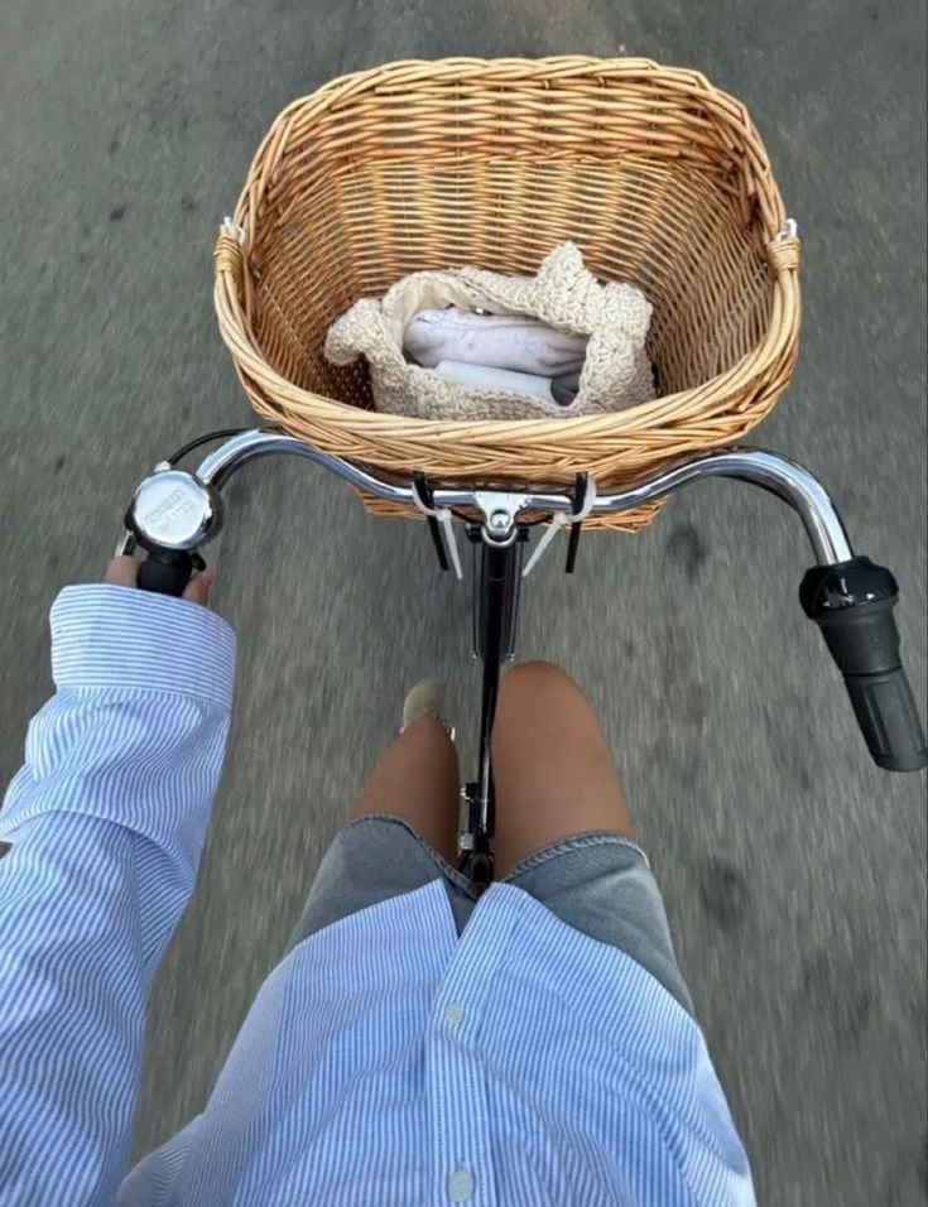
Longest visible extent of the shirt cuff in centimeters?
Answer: 12.0 cm
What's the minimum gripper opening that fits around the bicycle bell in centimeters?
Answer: 6.4 cm
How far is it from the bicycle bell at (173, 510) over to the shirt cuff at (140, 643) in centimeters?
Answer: 9.5 cm
